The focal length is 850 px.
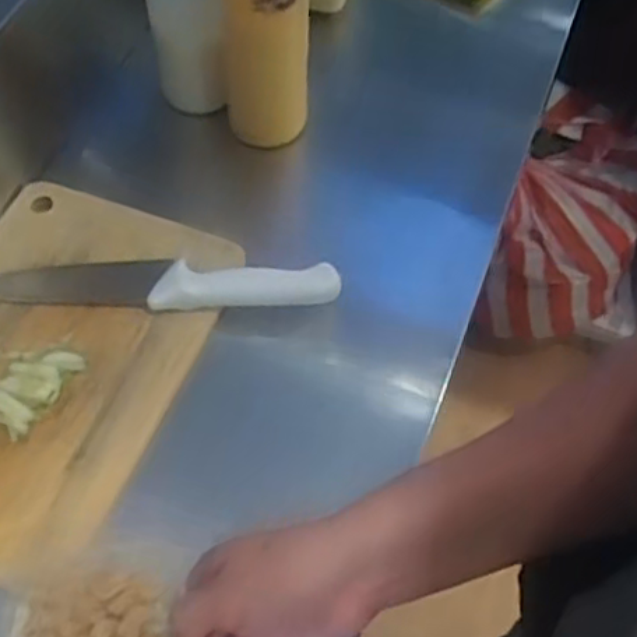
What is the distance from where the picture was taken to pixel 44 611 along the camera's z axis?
485mm

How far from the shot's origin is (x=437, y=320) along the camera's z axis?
189.2 centimetres

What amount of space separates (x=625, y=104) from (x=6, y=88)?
3.144 feet

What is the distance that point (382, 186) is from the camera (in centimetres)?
159.4

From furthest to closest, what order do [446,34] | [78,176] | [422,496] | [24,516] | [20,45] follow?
[446,34] → [78,176] → [20,45] → [24,516] → [422,496]

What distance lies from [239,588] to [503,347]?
122.2 centimetres

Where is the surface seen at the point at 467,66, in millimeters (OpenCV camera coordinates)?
(225, -385, 1325)

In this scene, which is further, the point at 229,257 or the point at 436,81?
the point at 436,81

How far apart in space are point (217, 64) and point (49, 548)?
0.407 meters

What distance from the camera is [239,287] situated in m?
0.616

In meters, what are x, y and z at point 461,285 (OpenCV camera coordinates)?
(0.306, -0.070, 1.869)

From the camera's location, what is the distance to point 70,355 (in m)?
0.589

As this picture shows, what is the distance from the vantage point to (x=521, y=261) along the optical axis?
132.6cm

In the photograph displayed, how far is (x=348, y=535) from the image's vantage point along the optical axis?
43.4 cm

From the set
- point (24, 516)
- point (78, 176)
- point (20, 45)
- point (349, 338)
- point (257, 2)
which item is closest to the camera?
point (24, 516)

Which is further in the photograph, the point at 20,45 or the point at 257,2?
the point at 20,45

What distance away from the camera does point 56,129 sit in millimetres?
868

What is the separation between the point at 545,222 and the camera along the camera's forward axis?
1342 mm

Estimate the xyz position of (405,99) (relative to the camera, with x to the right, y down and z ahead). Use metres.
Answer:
(0.135, -0.345, 1.360)

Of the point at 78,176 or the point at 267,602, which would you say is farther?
the point at 78,176

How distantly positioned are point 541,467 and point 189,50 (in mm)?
453

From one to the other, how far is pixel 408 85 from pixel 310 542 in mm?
1013
